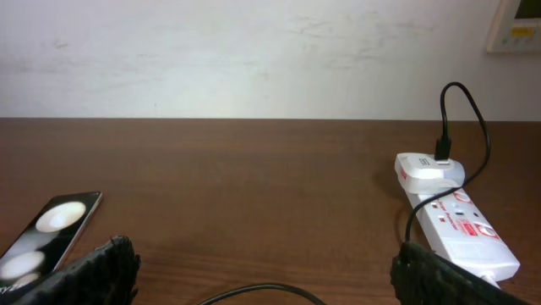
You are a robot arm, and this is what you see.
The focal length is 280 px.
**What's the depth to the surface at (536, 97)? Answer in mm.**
~545 mm.

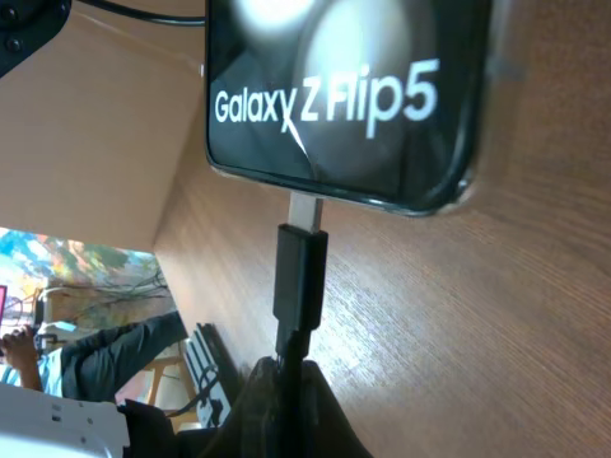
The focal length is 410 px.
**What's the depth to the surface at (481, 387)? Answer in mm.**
~276 mm.

